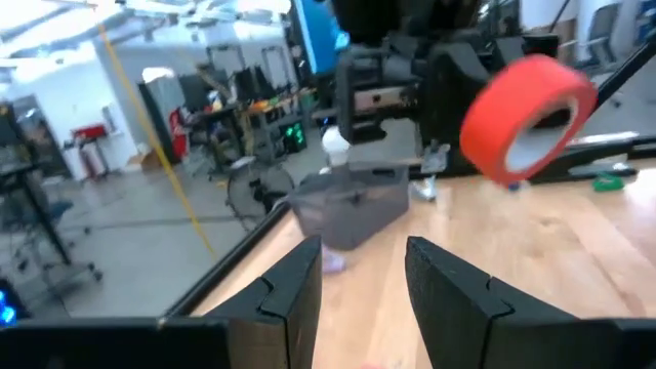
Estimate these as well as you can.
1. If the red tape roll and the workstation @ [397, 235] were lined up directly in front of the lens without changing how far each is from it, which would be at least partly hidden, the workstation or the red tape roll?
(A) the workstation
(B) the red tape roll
(A)
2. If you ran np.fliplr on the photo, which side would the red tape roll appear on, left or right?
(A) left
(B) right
(A)
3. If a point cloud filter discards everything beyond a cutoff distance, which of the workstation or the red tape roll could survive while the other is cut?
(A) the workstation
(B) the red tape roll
(B)
